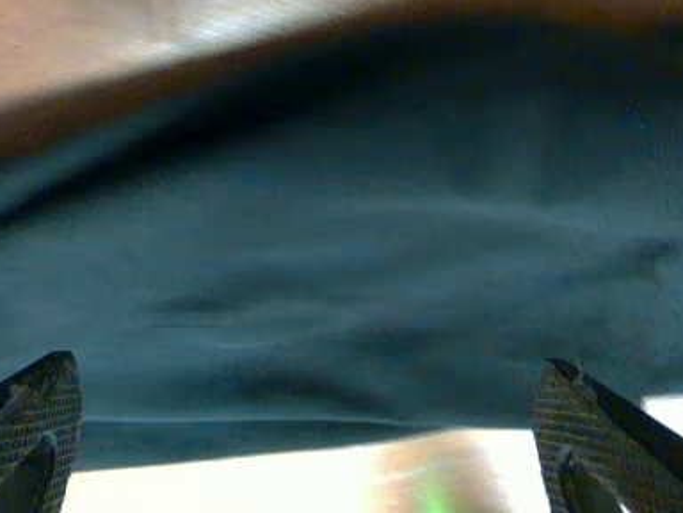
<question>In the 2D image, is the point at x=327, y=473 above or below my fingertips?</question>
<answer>Below.</answer>
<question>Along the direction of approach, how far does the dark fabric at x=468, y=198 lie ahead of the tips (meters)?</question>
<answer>About 0.052m.</answer>
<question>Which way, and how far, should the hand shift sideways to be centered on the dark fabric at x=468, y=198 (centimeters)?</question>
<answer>3.8cm to the right.</answer>
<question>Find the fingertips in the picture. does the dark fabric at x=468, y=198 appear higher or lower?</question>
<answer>Higher.</answer>
